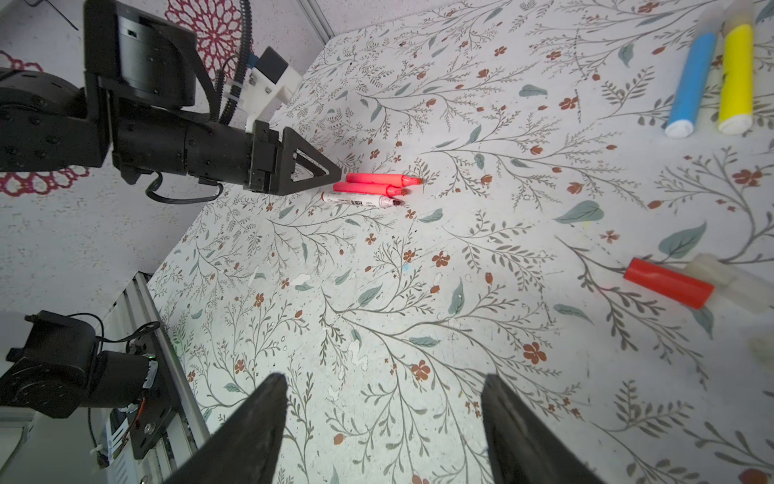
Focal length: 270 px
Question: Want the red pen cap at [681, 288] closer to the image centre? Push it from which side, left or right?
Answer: Right

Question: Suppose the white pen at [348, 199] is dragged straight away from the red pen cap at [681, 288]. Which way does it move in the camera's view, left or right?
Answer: Left

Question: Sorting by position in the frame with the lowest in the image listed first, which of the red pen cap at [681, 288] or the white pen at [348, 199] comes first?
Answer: The red pen cap

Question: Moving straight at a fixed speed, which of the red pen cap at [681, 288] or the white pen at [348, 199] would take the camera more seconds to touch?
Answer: The white pen

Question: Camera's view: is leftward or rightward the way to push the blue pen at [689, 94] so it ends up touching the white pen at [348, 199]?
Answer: Leftward

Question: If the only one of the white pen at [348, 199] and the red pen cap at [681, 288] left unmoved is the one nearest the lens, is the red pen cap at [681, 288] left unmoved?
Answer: Yes

